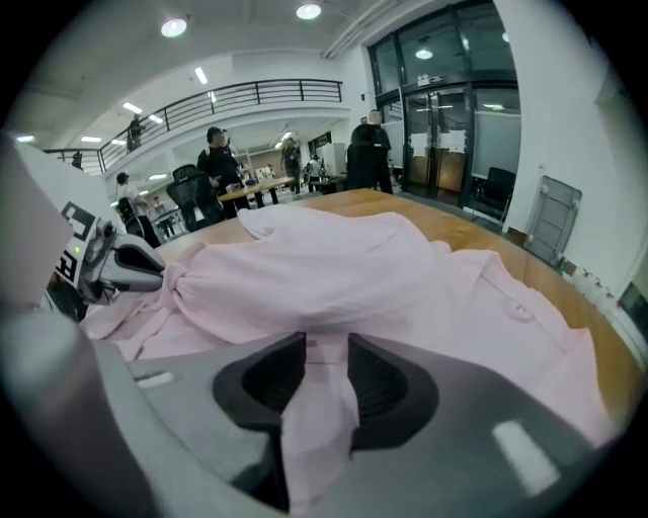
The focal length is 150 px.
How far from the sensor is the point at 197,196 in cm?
135.4

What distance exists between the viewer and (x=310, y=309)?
0.440 feet

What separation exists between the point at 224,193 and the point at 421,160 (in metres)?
4.057

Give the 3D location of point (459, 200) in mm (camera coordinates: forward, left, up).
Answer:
(2478, -2810, 1221)

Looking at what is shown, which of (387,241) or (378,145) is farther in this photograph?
(378,145)

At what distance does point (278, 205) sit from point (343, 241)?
1.107ft

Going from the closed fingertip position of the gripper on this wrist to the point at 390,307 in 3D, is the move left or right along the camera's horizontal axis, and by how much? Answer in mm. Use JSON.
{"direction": "right", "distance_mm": 67}

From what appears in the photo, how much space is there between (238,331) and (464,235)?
37.5cm

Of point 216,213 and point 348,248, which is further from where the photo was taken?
point 216,213

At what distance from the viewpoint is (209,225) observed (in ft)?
5.066

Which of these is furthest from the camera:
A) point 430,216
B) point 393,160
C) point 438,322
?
point 393,160

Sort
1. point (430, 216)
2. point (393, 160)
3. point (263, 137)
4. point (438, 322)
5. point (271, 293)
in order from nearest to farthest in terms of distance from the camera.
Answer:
point (438, 322) < point (271, 293) < point (430, 216) < point (393, 160) < point (263, 137)

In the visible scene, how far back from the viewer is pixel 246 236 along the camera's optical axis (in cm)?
31.9

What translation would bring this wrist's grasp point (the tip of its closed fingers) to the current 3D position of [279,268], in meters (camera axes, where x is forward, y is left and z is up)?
(0.077, 0.049, 0.041)

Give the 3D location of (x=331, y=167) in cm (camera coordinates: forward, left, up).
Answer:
(508.4, -23.5, 334.3)

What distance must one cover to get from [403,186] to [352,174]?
3.395 m

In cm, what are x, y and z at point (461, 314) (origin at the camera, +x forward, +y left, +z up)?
(11.0, -12.7, -5.2)

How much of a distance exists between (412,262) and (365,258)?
5.5 cm

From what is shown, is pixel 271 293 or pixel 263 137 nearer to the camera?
pixel 271 293

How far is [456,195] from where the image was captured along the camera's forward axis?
8.217 ft

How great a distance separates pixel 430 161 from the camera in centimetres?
268.2

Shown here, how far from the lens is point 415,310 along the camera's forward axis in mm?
124

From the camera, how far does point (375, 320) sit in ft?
0.439

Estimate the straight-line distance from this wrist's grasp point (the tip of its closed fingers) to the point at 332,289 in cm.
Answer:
5.0

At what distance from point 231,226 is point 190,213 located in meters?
1.671

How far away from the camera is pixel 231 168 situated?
1.746 metres
